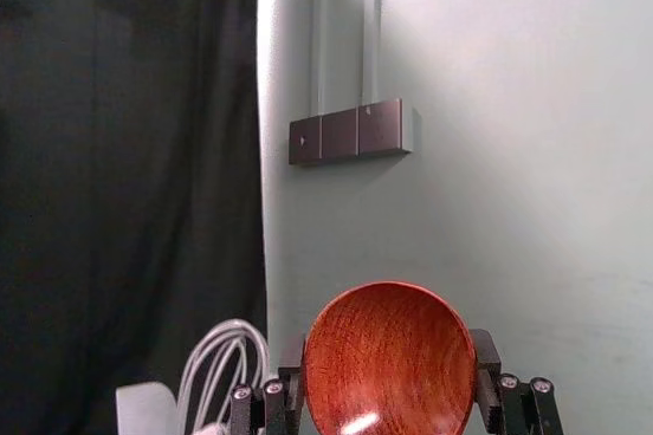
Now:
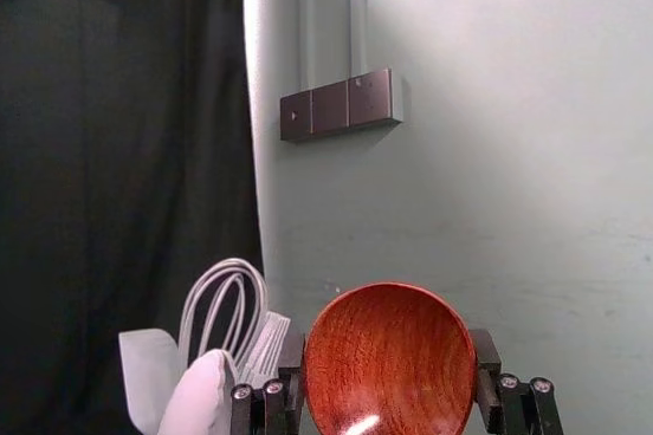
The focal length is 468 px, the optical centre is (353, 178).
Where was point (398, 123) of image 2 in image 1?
[407, 153]
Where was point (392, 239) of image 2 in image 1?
[397, 270]
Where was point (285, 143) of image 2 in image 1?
[293, 167]
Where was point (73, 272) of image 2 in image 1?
[74, 292]
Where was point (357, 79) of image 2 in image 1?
[368, 108]
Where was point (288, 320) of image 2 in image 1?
hidden
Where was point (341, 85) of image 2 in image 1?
[351, 113]
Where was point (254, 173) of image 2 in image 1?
[261, 196]
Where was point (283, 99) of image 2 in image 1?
[292, 124]
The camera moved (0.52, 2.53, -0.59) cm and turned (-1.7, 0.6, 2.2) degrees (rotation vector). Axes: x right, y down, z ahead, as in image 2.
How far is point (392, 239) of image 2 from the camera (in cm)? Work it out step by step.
Match in image 1: (397, 270)
Lens distortion: small
With the camera's turn undone = (397, 270) rotated by (1.7, -0.6, -2.2) degrees = (395, 254)
Shift in y = 254 - 239 = 15 px
Pixels from centre = 254 - 178 = 76 px
Depth = (focal length * move down - pixels from centre * move ahead) / shift = (468 * 2.53 - 76 * (-0.59)) / 15 = (1184.04 - (-44.84)) / 15 = 1228.88 / 15 = 81.9 cm
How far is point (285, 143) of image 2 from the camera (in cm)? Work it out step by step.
Match in image 1: (293, 167)
Lens distortion: small
With the camera's turn undone = (293, 167) rotated by (1.7, -0.6, -2.2) degrees = (287, 155)
Shift in y = 155 - 143 = 12 px
Pixels from centre = 155 - 178 = -23 px
Depth = (focal length * move down - pixels from centre * move ahead) / shift = (468 * 2.53 - (-23) * (-0.59)) / 12 = (1184.04 - 13.57) / 12 = 1170.47 / 12 = 97.5 cm
